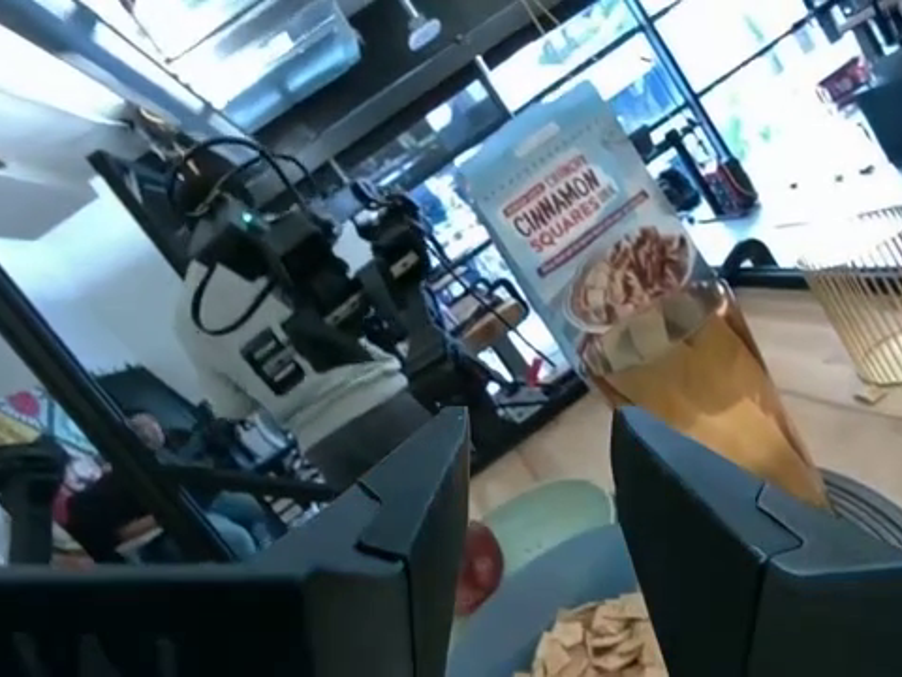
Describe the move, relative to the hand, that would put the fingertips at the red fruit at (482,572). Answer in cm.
2.5 cm left, 25.5 cm down and 25.7 cm forward

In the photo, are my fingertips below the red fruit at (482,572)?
no

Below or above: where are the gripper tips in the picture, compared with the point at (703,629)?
above

